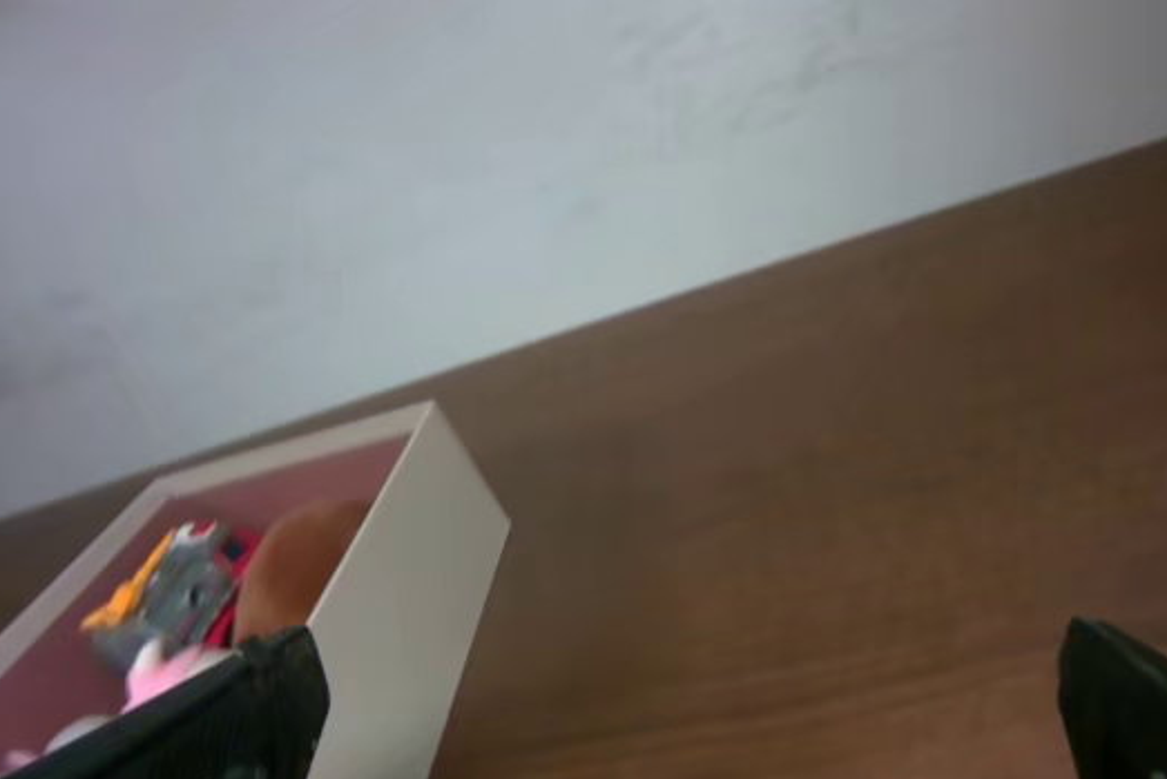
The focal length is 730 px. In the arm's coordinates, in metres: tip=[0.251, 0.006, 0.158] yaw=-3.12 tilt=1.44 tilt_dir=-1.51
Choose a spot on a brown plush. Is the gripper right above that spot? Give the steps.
Brown plush: pixel (304, 545)
Where the gripper would land: below the picture
Offset right in the picture ≈ -0.205 m
Offset up in the picture ≈ 0.177 m
Picture right, in the arm's axes = (cos(yaw), sin(yaw)) = (cos(-3.12), sin(-3.12)) = (-1.000, -0.022)
Picture up, in the arm's axes = (-sin(yaw), cos(yaw)) = (0.022, -1.000)
Move = offset right × picture right + offset up × picture up = -0.205 × (-1.000, -0.022) + 0.177 × (0.022, -1.000) = (0.209, -0.172) m
Goal = tip + move = (0.251, 0.006) + (0.209, -0.172) = (0.460, -0.166) m
Length of the move = √(0.209² + (-0.172)²) = 0.271 m
Lined up (within 0.02 m)? 0.271 ≥ 0.02, so no
